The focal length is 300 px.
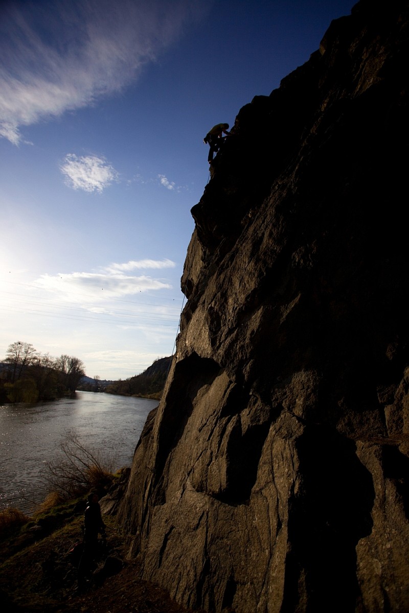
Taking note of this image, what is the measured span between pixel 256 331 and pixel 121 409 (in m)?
53.7

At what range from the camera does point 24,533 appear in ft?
33.5

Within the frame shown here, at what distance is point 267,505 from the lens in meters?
5.12

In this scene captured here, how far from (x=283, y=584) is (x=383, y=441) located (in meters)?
2.59

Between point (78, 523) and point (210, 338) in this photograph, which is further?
point (78, 523)

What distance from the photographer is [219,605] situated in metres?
5.04

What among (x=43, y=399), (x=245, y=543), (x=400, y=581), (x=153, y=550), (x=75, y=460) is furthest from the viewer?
(x=43, y=399)

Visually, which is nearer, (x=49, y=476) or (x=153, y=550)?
(x=153, y=550)

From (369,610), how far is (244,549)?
6.51ft

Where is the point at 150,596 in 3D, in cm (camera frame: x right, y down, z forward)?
(-111, 592, 602)

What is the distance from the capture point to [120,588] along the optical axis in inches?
260

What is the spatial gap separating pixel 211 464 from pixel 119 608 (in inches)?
130

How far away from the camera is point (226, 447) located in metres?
6.08

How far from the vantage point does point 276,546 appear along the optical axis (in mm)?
4645

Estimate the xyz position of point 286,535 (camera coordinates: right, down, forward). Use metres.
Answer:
(1.25, 3.51, 4.52)

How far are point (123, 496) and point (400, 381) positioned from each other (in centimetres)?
1057

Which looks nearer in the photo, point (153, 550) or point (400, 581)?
point (400, 581)

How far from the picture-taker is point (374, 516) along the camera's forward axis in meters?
4.30

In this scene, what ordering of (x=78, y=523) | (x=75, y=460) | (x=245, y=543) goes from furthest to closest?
(x=75, y=460) > (x=78, y=523) > (x=245, y=543)

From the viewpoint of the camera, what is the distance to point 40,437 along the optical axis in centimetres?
2620

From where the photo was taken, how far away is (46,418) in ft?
120

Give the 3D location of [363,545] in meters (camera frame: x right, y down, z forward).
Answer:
(2.30, 3.46, 4.27)

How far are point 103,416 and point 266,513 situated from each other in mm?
42845
